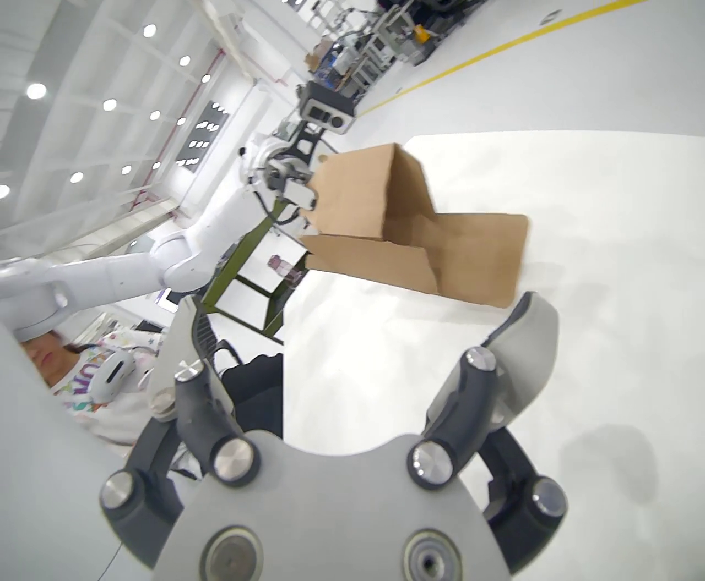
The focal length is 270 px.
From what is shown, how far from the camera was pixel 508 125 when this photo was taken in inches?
48.55

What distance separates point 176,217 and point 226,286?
568.5 centimetres

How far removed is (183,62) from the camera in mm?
4653

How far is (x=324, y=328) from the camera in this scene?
0.523 m

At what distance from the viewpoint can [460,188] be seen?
0.390 meters

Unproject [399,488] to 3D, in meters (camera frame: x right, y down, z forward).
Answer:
(0.011, 0.045, 0.052)

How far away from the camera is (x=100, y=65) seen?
339.8cm

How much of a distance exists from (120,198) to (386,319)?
7.037m

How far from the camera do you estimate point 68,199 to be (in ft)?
14.093

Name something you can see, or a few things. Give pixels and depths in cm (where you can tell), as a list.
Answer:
- carton (409,230)
- seated person (82,373): 71.2 cm

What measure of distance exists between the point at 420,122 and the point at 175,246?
2.064 meters

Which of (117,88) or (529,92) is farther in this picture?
(117,88)

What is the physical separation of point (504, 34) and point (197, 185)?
572.5 centimetres

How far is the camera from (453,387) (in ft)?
0.243

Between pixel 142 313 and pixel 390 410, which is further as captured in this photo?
pixel 142 313

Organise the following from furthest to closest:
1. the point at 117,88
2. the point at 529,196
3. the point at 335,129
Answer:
the point at 117,88 → the point at 335,129 → the point at 529,196

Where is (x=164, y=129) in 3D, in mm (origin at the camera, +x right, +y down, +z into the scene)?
(-3924, -3114, 5348)

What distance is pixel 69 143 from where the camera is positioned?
3.714 m
